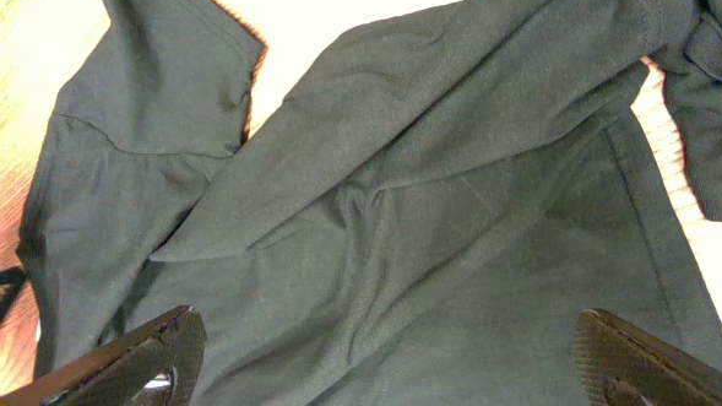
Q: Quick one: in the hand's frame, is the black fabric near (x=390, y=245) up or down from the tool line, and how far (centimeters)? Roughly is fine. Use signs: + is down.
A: 8
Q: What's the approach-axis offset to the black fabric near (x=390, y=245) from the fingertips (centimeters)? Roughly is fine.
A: 15
